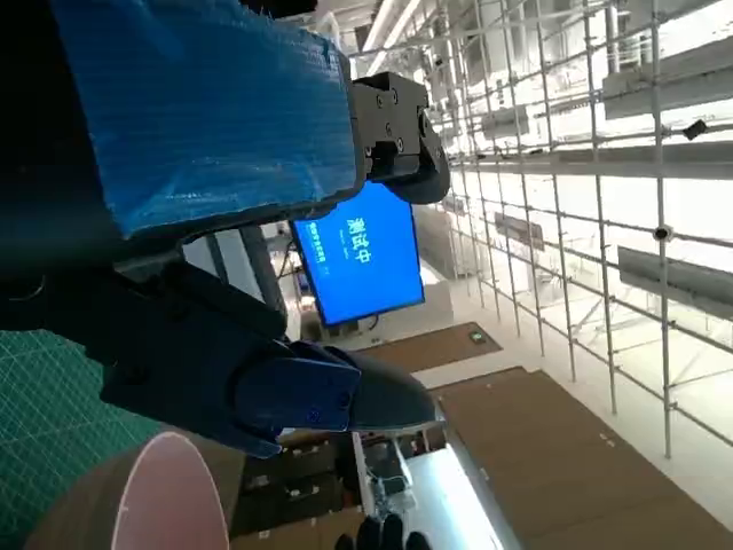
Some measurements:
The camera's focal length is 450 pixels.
distant one of the point at (611, 181), the point at (664, 163): The point at (611, 181)
distant one of the point at (21, 481), the point at (731, 322): The point at (731, 322)
distant one of the point at (518, 454), the point at (683, 91): The point at (518, 454)
the point at (601, 237) range from camera: 3.28 m
